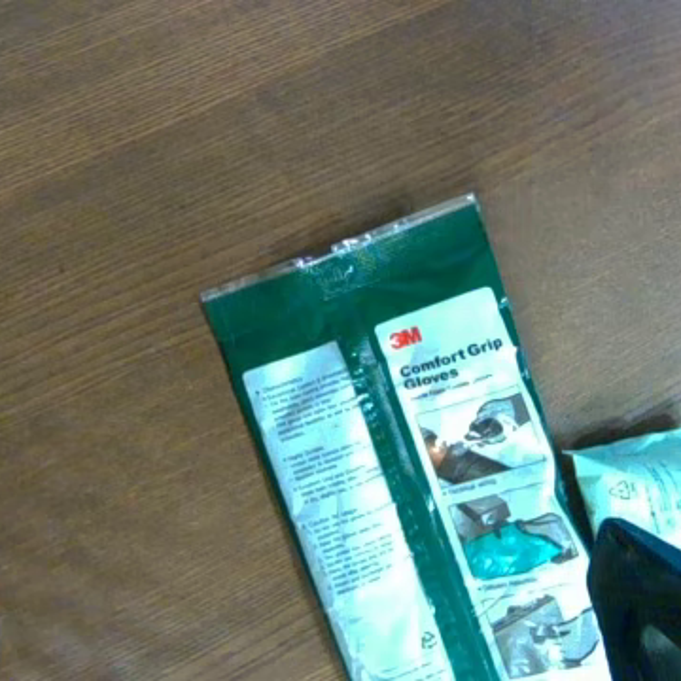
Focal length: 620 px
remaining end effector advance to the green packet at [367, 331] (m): 0.203
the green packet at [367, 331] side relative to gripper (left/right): right
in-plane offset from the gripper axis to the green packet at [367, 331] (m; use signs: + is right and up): [0.038, -0.057]
